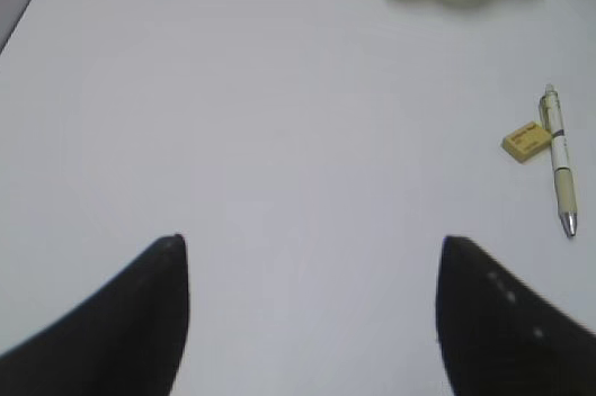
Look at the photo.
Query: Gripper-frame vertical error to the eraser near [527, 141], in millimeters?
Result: down by 90
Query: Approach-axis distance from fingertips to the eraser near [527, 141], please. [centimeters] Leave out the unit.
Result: 29.7
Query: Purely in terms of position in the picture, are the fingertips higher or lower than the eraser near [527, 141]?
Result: lower
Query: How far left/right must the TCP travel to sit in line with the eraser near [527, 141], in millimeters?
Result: right by 172
